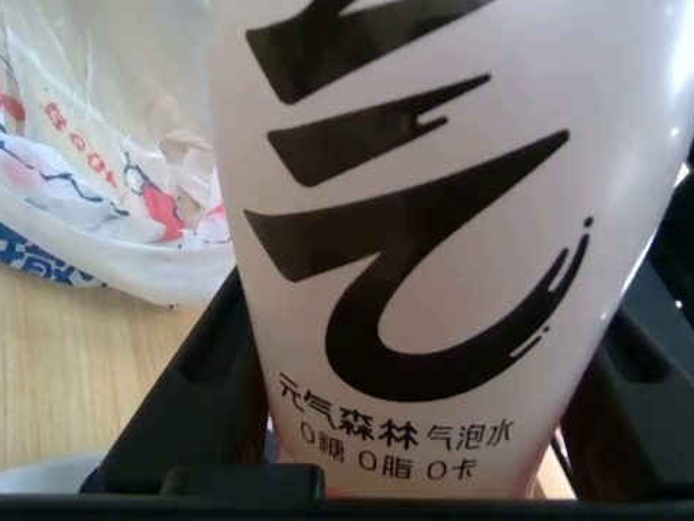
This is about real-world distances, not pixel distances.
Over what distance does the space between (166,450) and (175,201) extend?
11.87 inches

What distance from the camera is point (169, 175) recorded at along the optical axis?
0.358 meters

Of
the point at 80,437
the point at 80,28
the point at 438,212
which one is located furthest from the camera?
the point at 80,28

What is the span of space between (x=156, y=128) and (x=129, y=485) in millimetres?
359

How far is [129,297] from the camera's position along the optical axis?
0.833 ft

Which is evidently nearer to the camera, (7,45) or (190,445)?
(190,445)

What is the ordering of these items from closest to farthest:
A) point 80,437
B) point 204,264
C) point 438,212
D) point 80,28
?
point 438,212 < point 80,437 < point 204,264 < point 80,28

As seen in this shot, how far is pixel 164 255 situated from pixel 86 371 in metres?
0.058

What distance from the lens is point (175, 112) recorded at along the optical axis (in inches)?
15.37

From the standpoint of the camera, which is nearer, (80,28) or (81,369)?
(81,369)

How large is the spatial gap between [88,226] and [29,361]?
5.5cm

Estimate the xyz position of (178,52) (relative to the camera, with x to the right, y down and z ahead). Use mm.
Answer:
(-129, -160, 369)

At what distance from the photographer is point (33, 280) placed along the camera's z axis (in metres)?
0.200

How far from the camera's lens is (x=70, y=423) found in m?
0.185

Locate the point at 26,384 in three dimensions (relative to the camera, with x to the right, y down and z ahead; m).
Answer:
(-0.115, 0.045, 0.176)

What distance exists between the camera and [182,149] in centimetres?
39.2

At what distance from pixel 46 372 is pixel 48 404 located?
1.3 cm

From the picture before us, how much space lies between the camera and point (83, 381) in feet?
0.656

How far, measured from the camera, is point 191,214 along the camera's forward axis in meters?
0.347

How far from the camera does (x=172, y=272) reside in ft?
0.728

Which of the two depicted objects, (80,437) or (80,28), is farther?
(80,28)

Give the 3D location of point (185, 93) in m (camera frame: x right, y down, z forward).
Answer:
(-0.129, -0.134, 0.384)
